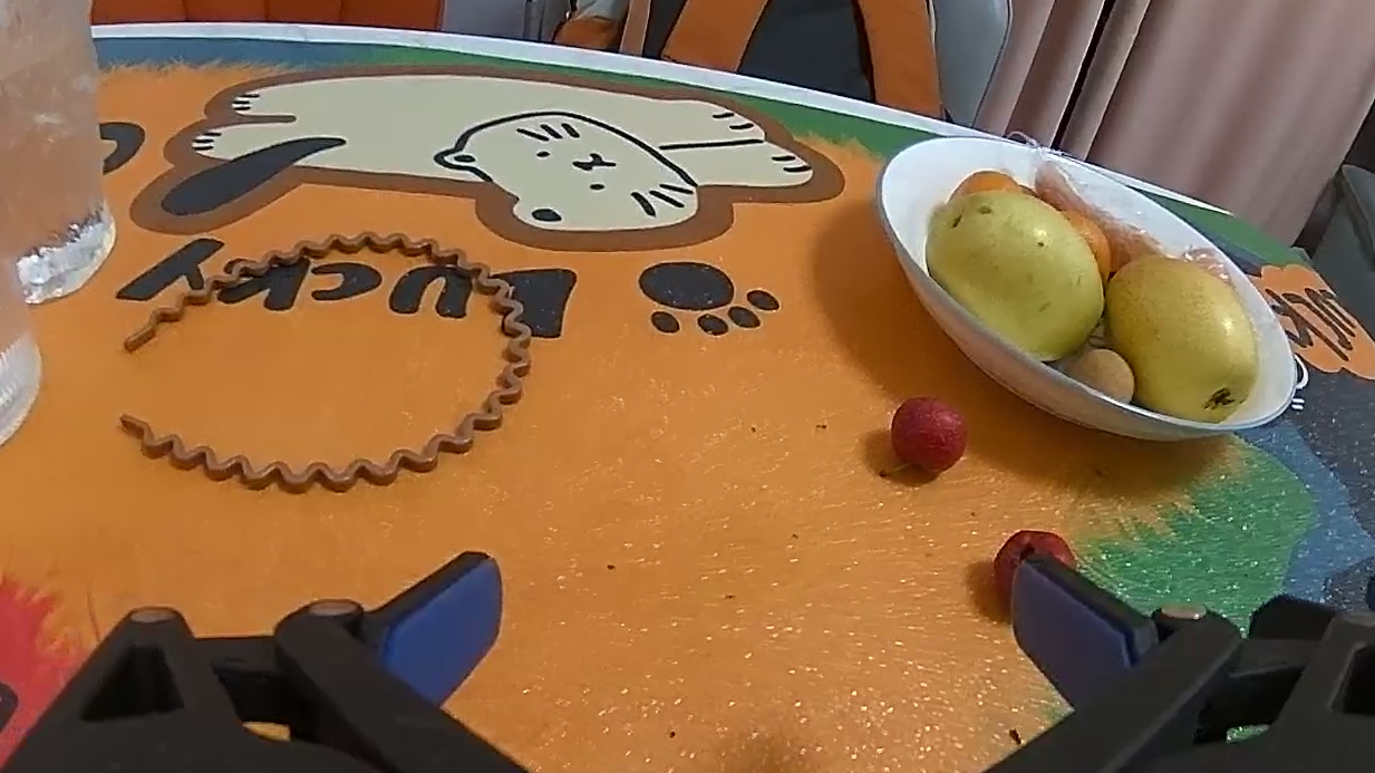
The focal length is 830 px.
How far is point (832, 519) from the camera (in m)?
0.25
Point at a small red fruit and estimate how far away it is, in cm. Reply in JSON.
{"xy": [925, 428], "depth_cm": 26.2}
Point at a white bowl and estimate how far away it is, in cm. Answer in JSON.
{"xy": [919, 176], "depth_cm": 36.7}
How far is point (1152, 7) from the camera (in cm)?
145.8
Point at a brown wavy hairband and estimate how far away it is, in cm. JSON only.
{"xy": [224, 469], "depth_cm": 20.4}
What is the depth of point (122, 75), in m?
0.37
